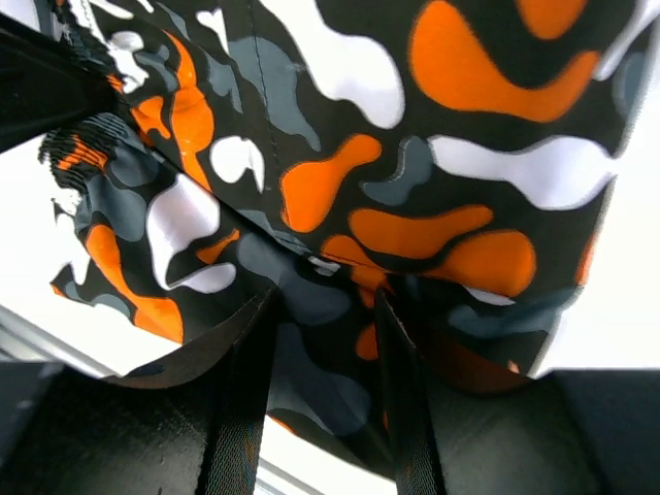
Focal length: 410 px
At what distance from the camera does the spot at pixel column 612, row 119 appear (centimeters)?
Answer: Approx. 9.5 centimeters.
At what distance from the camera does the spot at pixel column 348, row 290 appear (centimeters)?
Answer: Approx. 14.5 centimeters.
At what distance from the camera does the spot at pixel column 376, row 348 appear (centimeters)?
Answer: Approx. 14.3 centimeters.
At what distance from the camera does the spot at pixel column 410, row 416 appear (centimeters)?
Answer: Approx. 8.2 centimeters.
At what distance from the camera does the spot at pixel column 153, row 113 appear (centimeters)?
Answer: Approx. 16.0 centimeters.
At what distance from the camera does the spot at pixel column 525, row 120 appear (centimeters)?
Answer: Approx. 9.4 centimeters.
